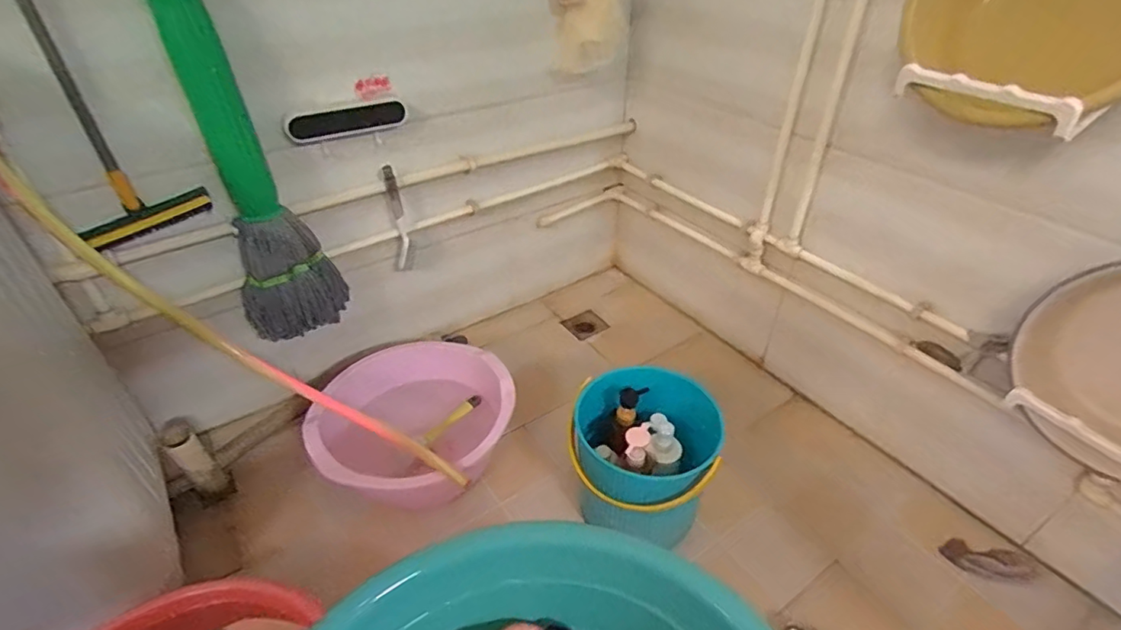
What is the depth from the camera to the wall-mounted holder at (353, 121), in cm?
103.8
